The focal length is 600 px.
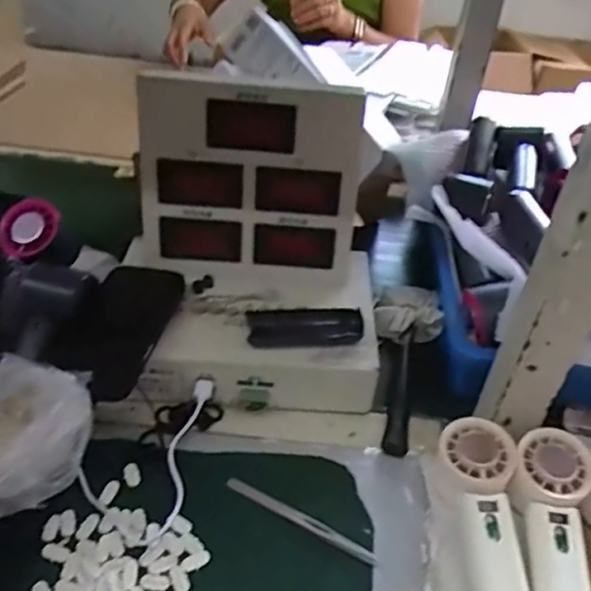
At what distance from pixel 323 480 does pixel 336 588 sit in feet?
0.28

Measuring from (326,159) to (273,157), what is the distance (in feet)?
0.16

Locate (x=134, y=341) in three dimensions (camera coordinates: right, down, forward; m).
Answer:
(-0.151, 0.043, 0.562)

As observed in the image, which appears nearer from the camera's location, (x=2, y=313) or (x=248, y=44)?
(x=2, y=313)

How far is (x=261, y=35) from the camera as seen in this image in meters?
0.72

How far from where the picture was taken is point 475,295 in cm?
52.1

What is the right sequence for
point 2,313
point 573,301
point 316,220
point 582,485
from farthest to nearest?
1. point 316,220
2. point 2,313
3. point 582,485
4. point 573,301

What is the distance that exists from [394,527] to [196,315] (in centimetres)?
24.4

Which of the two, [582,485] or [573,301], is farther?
[582,485]

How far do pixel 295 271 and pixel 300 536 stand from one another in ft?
0.80

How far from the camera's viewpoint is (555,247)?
0.38 m

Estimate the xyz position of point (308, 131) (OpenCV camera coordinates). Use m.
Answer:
(0.011, -0.146, 0.531)

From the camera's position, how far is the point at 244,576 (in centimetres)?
42.6

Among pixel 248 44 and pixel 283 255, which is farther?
pixel 248 44

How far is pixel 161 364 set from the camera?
0.51 metres

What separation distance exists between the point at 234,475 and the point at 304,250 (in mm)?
218

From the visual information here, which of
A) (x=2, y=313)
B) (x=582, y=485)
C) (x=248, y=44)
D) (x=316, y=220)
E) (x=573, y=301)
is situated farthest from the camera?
(x=248, y=44)

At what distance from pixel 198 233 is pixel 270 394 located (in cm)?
16.9

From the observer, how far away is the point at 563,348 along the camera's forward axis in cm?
42.3

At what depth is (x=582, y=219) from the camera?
0.36 m

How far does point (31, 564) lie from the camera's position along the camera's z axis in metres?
0.41

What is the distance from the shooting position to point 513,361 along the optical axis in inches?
17.35

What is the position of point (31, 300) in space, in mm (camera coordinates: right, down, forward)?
(-223, 5, 510)
